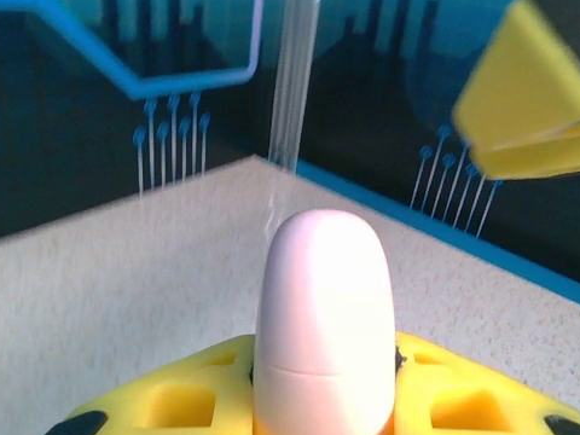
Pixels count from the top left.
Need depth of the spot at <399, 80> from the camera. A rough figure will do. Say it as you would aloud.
sixty-eight centimetres
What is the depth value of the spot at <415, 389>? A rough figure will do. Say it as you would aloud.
seven centimetres
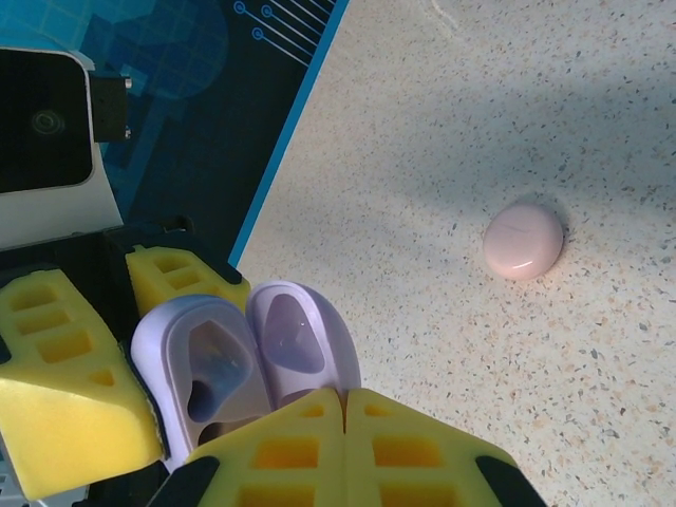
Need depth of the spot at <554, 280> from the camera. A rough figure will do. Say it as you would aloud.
twenty-four centimetres
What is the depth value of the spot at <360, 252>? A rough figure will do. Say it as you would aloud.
forty-one centimetres
